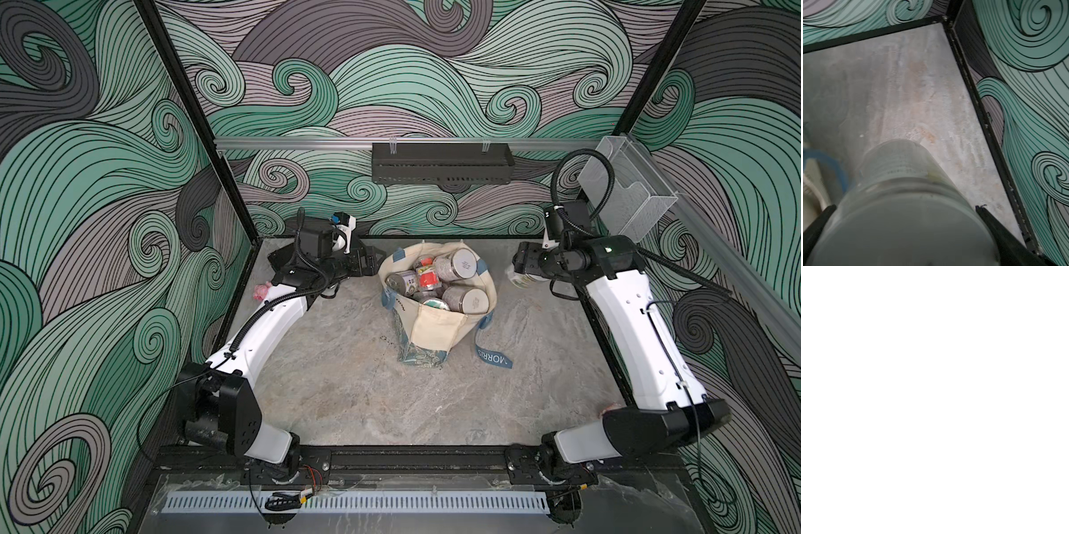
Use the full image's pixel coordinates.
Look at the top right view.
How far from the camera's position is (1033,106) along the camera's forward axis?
359 mm

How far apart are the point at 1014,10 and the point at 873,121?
0.376 m

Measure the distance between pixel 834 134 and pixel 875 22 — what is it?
33.4cm

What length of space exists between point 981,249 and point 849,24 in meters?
0.536

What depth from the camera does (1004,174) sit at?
0.455 m

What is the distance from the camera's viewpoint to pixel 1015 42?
1.145ft

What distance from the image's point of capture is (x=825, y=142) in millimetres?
327

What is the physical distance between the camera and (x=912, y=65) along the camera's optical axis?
0.430m

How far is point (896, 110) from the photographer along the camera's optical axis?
1.277ft

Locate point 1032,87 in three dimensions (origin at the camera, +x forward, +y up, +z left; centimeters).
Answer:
(34.6, 8.6, -19.2)

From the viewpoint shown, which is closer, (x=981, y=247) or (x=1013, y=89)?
(x=981, y=247)

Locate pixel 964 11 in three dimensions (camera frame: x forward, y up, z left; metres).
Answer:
(0.443, 0.321, -0.077)

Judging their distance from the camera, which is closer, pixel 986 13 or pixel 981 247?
pixel 981 247

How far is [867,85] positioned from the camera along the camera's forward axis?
0.382 meters

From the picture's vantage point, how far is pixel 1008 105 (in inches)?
16.15

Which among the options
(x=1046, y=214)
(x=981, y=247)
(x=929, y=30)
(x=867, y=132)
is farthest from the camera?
(x=929, y=30)

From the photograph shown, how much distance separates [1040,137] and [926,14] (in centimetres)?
45.1
